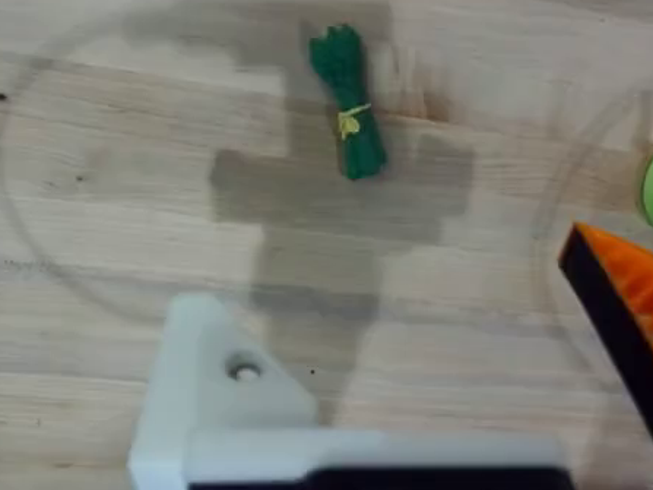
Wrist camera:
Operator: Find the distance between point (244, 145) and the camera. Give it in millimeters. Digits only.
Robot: 380
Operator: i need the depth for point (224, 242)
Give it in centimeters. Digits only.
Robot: 38.9
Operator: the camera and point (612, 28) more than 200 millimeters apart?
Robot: Yes
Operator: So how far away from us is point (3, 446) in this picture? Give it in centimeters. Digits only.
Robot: 39.1
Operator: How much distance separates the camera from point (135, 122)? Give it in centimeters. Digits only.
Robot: 36.6
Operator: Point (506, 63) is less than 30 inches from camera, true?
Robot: Yes
